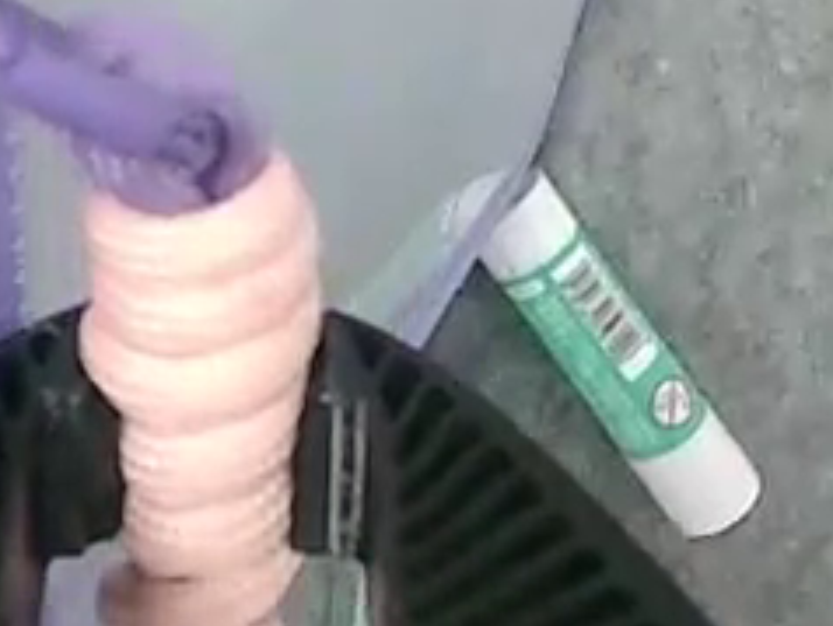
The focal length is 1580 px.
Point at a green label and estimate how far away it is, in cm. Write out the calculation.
Pixel: (614, 354)
Endpoints: (547, 265), (677, 443)
Apparent size = √((677 - 547)² + (443 - 265)²) = 220 px
Real size ≈ 4.6 cm
Distance from the camera = focal length × real size / apparent size = 1580 × 4.6 / 220 = 33.0 cm
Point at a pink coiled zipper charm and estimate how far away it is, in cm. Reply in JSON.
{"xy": [197, 260], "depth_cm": 11.6}
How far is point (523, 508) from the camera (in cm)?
10.6
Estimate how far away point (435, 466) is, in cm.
11.2
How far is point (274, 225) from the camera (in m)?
0.119
